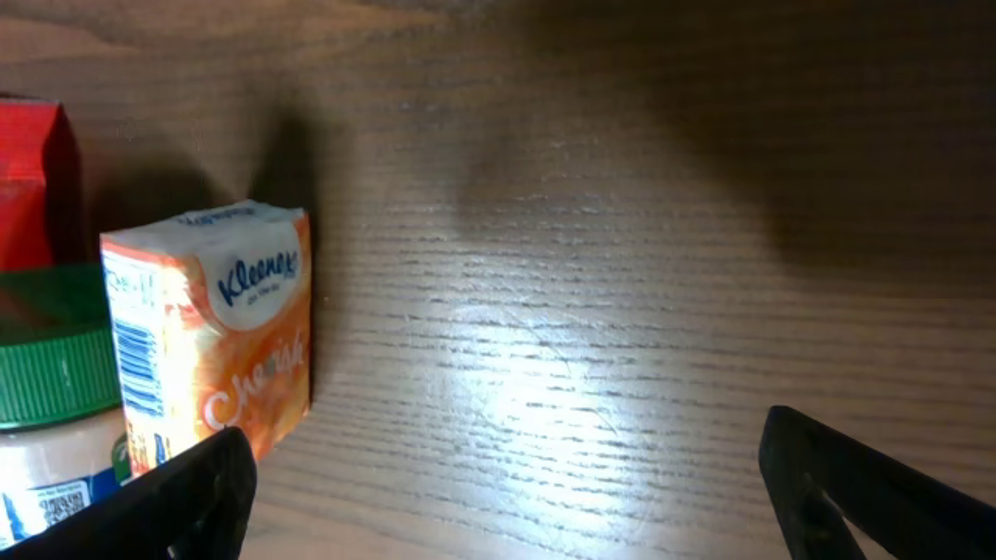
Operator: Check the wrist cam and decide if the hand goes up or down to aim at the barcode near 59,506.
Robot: down
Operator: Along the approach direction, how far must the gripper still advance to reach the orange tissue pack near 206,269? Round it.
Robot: 3cm
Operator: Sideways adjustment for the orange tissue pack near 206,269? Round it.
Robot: left by 7cm
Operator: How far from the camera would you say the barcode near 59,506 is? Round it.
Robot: 14cm
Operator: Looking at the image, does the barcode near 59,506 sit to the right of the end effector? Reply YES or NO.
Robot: NO
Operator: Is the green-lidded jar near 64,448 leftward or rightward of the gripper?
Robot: left
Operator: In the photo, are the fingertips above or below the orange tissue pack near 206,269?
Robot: below
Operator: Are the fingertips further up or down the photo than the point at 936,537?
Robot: up
